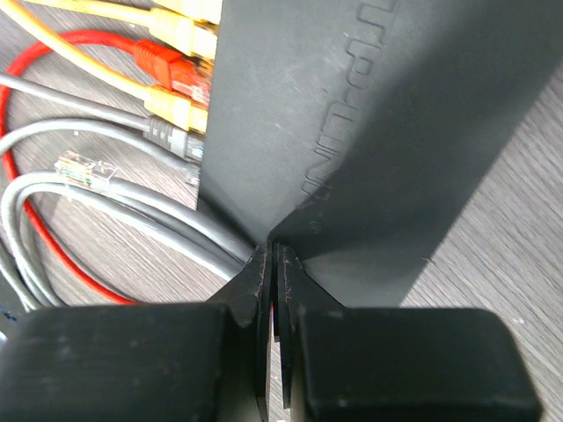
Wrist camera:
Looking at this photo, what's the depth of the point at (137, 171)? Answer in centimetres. 20cm
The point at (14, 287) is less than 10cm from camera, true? nope
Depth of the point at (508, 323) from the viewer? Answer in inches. 6in
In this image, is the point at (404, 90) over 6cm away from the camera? yep
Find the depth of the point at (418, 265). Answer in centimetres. 13cm
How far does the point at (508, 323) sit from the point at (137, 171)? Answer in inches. 8in
